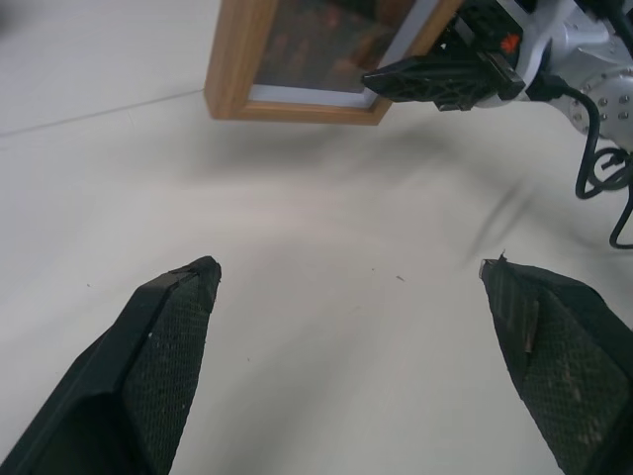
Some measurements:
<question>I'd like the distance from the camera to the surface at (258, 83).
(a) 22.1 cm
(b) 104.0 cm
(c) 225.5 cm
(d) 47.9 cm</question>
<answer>(a)</answer>
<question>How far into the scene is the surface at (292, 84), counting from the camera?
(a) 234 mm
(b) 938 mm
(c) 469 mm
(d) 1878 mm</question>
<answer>(a)</answer>
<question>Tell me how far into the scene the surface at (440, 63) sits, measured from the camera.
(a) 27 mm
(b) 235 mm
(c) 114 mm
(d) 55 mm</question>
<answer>(b)</answer>
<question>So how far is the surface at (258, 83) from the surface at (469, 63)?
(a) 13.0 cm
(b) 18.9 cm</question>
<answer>(a)</answer>
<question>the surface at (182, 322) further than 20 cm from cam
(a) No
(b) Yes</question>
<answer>(a)</answer>
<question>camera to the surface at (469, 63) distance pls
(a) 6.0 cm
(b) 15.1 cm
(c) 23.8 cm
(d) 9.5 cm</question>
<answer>(c)</answer>
